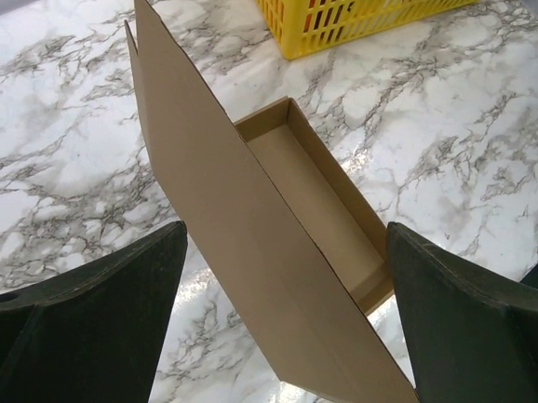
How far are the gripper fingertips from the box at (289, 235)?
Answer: around 0.038 meters
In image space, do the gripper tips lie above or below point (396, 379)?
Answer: above
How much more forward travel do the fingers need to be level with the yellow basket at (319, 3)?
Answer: around 0.346 meters
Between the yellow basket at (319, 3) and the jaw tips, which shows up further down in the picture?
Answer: the jaw tips
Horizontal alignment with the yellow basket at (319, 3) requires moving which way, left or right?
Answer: right
